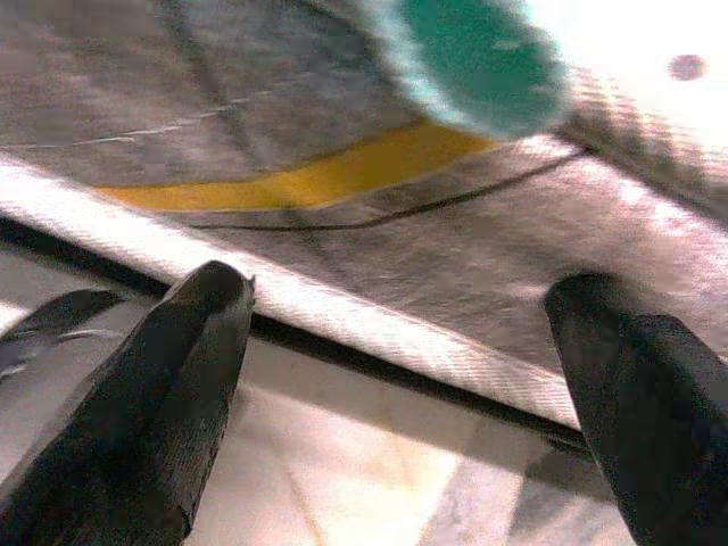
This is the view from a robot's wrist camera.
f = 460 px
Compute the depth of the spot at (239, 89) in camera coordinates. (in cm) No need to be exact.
7 centimetres
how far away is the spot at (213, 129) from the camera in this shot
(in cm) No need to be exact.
8 centimetres
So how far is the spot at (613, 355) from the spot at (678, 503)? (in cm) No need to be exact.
2 centimetres
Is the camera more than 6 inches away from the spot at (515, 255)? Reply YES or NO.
NO
